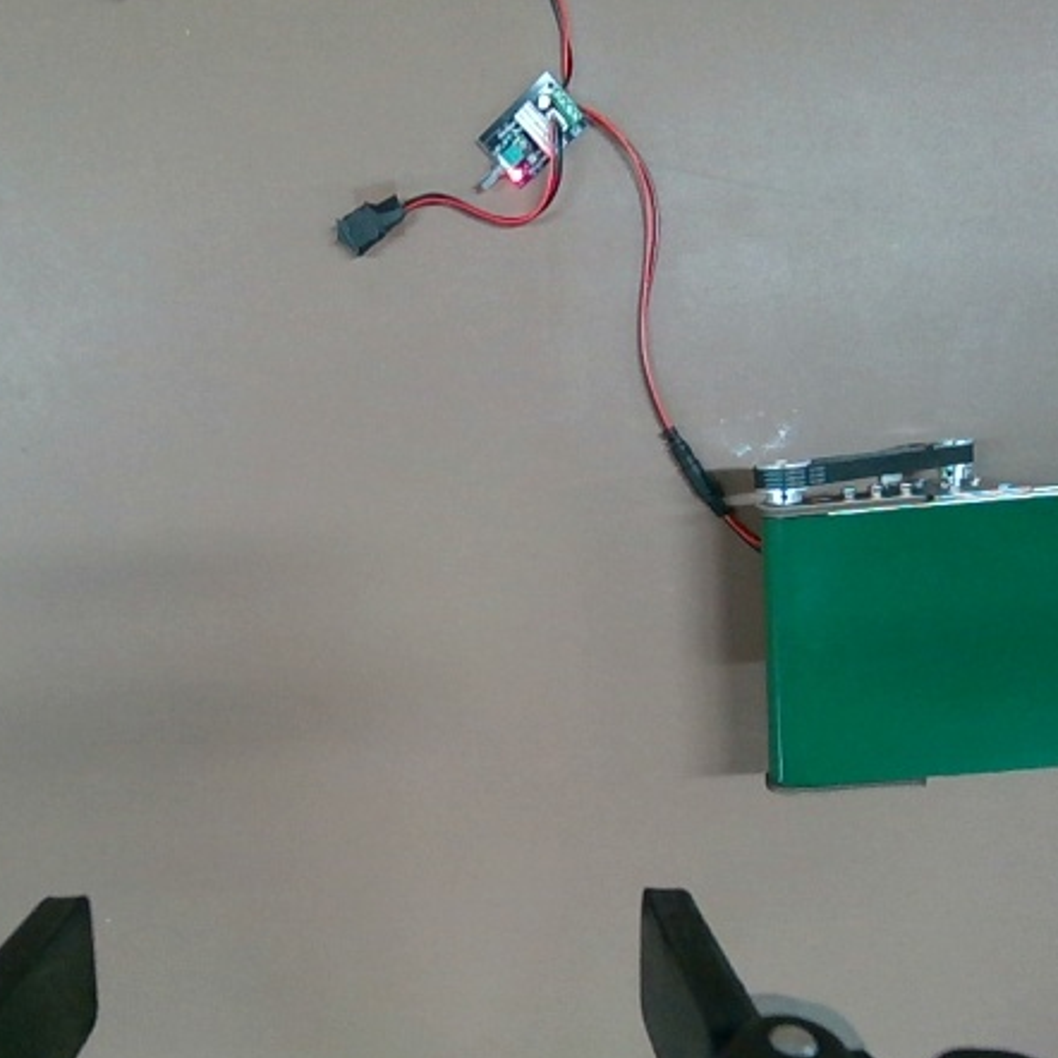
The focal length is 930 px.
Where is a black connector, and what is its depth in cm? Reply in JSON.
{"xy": [367, 223], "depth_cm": 50.6}
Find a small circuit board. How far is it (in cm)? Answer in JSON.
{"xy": [532, 132], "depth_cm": 49.6}
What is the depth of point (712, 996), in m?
0.116
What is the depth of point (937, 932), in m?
0.591
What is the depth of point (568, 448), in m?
0.539
